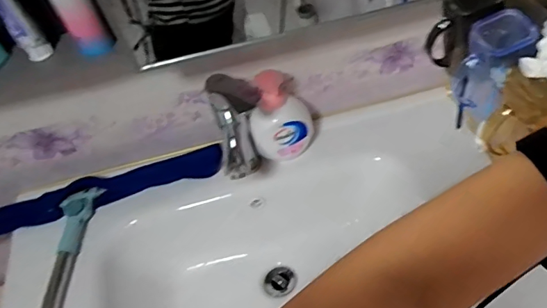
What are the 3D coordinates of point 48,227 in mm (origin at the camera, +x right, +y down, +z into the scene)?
(-367, 123, 849)

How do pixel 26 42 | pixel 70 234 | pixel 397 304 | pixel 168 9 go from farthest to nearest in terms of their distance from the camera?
pixel 168 9
pixel 70 234
pixel 26 42
pixel 397 304

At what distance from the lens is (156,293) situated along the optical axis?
2.793 ft

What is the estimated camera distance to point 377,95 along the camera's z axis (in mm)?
881

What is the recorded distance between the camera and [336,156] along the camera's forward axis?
0.847 m

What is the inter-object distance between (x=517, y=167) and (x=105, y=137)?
27.50 inches

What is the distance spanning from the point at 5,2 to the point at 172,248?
435 millimetres

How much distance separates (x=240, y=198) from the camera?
86.6 cm

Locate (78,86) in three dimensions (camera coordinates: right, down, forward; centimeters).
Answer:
(-27.2, -9.4, 73.8)

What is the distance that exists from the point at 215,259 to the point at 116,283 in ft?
0.538

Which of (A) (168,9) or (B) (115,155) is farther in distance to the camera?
(A) (168,9)

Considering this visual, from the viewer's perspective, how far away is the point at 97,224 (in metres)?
0.844

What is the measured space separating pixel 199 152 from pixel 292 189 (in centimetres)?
17.3

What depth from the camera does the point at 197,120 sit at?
86.1cm

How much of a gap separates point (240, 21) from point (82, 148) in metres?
0.549

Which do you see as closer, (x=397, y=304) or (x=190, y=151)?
(x=397, y=304)

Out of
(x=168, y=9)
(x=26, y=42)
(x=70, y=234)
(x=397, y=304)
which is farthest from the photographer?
(x=168, y=9)

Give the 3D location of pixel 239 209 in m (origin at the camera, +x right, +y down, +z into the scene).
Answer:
(-0.058, 0.100, 0.867)

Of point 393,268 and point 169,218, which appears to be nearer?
point 393,268

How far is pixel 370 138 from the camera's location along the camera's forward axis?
0.833 m

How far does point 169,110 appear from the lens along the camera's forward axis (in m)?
0.826

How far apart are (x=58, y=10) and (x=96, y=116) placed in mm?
216

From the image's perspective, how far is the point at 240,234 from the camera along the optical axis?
0.874 metres
